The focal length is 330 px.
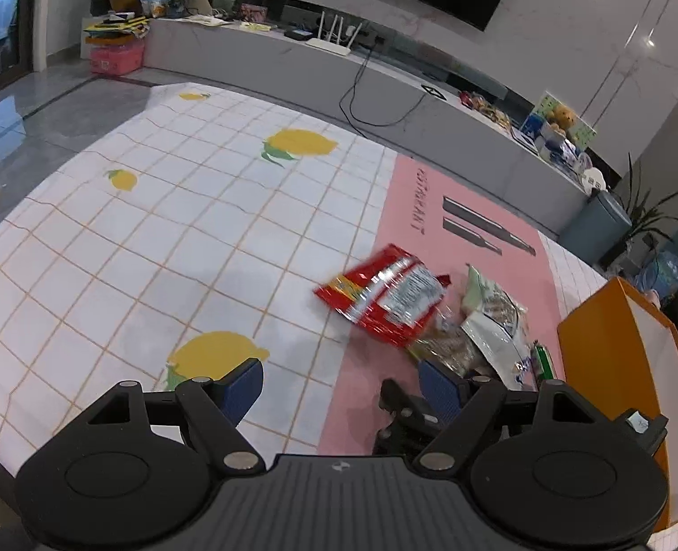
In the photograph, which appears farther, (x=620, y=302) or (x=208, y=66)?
(x=208, y=66)

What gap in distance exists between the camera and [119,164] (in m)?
0.305

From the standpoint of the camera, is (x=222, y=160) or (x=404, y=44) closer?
(x=222, y=160)

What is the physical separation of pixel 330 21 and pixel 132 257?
1.538 m

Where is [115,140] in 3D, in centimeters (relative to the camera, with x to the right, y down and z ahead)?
(-28.0, -17.2, 32.8)

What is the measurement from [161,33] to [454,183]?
163.5cm

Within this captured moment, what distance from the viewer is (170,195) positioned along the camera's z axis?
11.85 inches

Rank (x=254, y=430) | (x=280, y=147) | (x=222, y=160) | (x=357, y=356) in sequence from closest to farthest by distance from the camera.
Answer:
(x=254, y=430) < (x=357, y=356) < (x=222, y=160) < (x=280, y=147)

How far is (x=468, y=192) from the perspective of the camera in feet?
1.650

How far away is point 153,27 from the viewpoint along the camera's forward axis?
113.3 centimetres

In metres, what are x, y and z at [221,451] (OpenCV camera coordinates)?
(-0.025, 0.036, 0.060)

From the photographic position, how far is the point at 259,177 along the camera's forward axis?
0.359 m

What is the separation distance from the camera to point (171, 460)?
0.173ft

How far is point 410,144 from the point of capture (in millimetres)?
1417

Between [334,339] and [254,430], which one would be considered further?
[334,339]

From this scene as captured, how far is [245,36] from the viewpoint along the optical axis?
3.844ft

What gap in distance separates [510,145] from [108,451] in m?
1.604

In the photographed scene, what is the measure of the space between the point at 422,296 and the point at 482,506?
24.2 centimetres

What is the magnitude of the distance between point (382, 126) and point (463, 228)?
113.3 cm

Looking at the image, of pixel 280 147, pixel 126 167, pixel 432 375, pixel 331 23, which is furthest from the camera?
pixel 331 23

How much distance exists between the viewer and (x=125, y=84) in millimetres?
1168

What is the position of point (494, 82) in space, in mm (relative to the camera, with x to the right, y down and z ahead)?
(766, -965, 1333)

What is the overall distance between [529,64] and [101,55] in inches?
82.67
